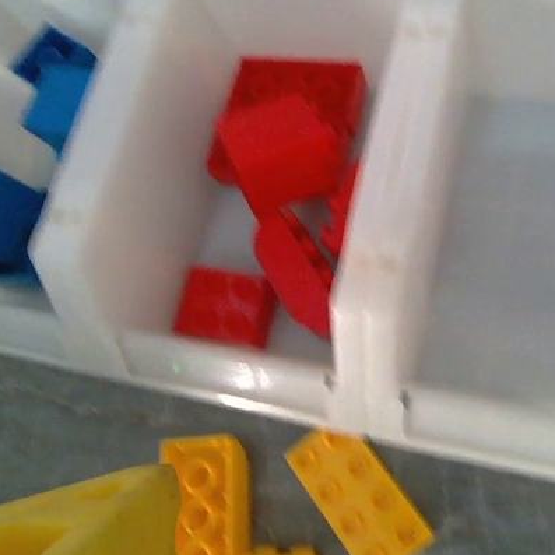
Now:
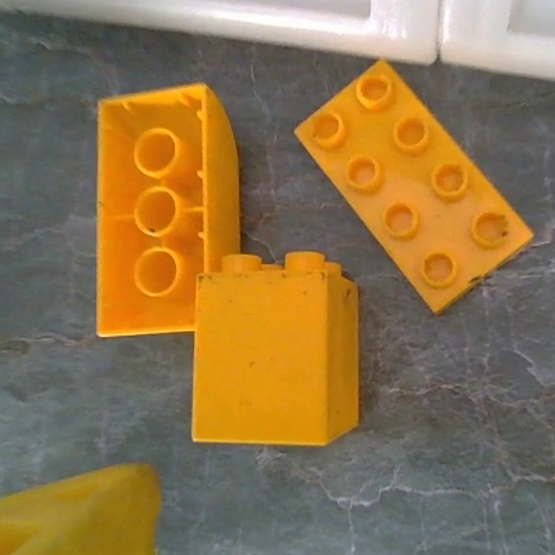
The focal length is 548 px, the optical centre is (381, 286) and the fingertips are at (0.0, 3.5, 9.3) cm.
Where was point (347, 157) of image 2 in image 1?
[317, 476]
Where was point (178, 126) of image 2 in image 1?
[210, 461]
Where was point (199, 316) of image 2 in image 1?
out of view
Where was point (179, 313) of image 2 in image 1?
out of view
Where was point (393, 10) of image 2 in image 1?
[340, 419]
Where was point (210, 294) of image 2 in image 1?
out of view
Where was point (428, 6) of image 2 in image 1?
[358, 419]
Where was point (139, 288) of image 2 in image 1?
out of view
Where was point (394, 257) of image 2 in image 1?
[347, 547]
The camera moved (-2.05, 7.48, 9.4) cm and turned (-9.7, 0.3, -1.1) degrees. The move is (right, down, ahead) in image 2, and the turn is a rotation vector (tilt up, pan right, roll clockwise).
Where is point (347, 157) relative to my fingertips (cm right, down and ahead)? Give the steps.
Same point in image 1: (317, 476)
Lens distortion: small
Without the rotation = (317, 476) rotated by (9.7, -0.3, 1.1) degrees = (314, 376)
Parallax in y = 376 - 157 = 219 px
Pixels from centre = 376 - 286 = 90 px
Depth = (focal length * move down - pixels from centre * move ahead) / parallax = (548 * 7.48 - 90 * 9.4) / 219 = (4099.04 - 846) / 219 = 3253.04 / 219 = 14.9 cm
Right of the camera = (x - centre x) * depth / focal length = (347 - 381) * 14.9 / 548 = -0.9 cm
Down from the camera = (y - centre y) * depth / focal length = (157 - 286) * 14.9 / 548 = -3.5 cm
From the fingertips = (right, down, depth) - fingertips = (-0.9, -3.5, 14.9) - (0.0, 3.5, 9.3) = (-0.9, -7.0, 5.6) cm
Between the fingers? no
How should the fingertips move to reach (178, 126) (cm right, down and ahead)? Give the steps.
Same point in image 1: (210, 461)
Lens distortion: small
Without the rotation = (210, 461) rotated by (9.7, -0.3, 1.1) degrees = (211, 360)
Parallax in y = 360 - 126 = 234 px
Pixels from centre = 360 - 286 = 74 px
Depth = (focal length * move down - pixels from centre * move ahead) / parallax = (548 * 7.48 - 74 * 9.4) / 234 = (4099.04 - 695.6) / 234 = 3403.44 / 234 = 14.5 cm
Right of the camera = (x - centre x) * depth / focal length = (178 - 381) * 14.5 / 548 = -5.4 cm
Down from the camera = (y - centre y) * depth / focal length = (126 - 286) * 14.5 / 548 = -4.2 cm
From the fingertips = (right, down, depth) - fingertips = (-5.4, -4.2, 14.5) - (0.0, 3.5, 9.3) = (-5.4, -7.7, 5.2) cm
Between the fingers? no
